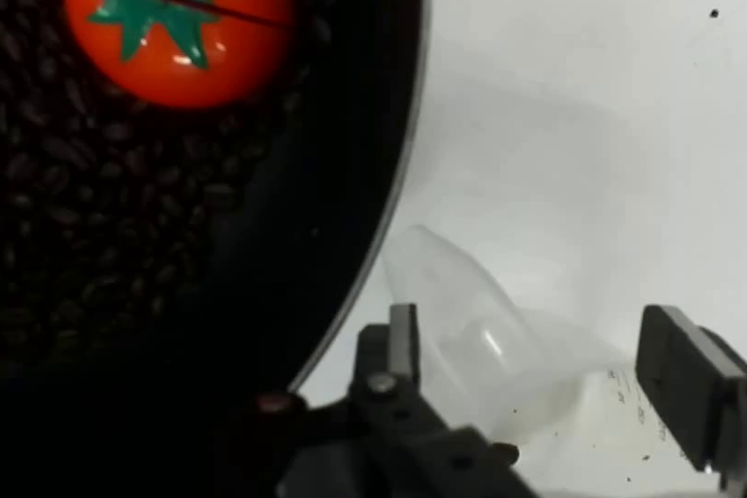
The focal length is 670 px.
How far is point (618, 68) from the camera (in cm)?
24.0
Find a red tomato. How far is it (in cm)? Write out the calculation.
Position in the image: (183, 83)
Edges: (69, 23), (295, 23)
Size in the image = 295 - 69 = 226 px
Physical size ≈ 5.8 cm
Depth = focal length · physical size / size in the image = 670 · 5.8 / 226 = 17.2 cm
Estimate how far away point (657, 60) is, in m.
0.24
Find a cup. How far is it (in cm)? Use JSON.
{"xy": [597, 433], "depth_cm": 28.2}
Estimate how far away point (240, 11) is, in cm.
17.4
